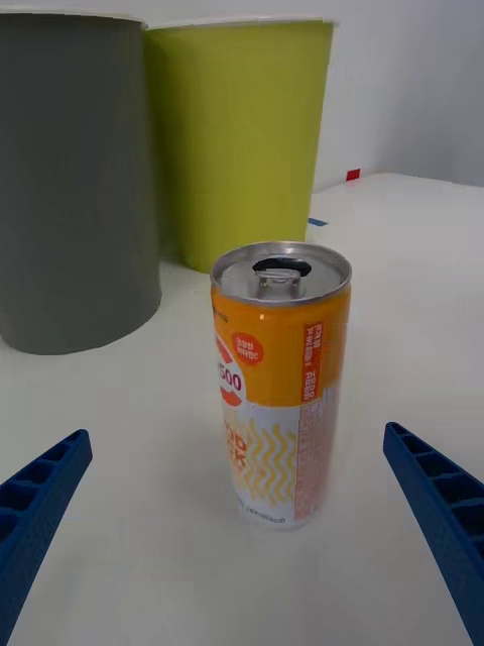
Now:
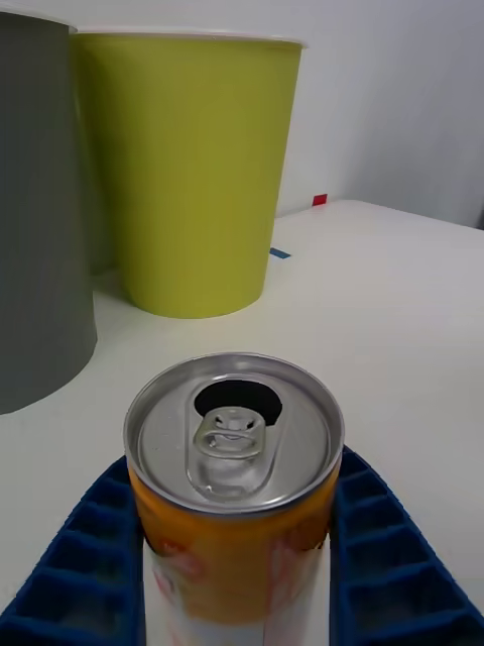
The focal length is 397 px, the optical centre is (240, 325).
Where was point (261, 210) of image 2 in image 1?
[301, 176]
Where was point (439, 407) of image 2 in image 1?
[465, 337]
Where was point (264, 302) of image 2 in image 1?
hidden
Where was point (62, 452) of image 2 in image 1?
[146, 372]
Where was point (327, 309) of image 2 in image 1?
[362, 265]
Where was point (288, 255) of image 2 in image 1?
[325, 223]
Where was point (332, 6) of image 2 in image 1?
out of view
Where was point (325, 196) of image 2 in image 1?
[358, 171]
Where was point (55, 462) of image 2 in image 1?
[142, 378]
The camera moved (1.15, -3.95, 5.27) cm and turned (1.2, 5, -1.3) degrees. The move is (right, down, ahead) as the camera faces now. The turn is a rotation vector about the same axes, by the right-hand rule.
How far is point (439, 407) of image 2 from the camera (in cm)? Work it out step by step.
Same point in image 1: (465, 337)
Lens distortion: small
Corrected for the turn = (465, 337) rotated by (-1.2, -5, 1.3) degrees = (421, 349)
Parallax in y = 349 - 407 = -58 px
Pixels from centre = 349 - 325 = 24 px
Depth = (focal length * move down - pixels from centre * move ahead) / parallax = (397 * (-3.95) - 24 * 5.27) / (-58) = (-1568.15 - 126.48) / (-58) = -1694.63 / (-58) = 29.2 cm
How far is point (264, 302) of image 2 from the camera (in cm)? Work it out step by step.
Same point in image 1: hidden, so can't triangulate
Depth by eye: about 42.2 cm
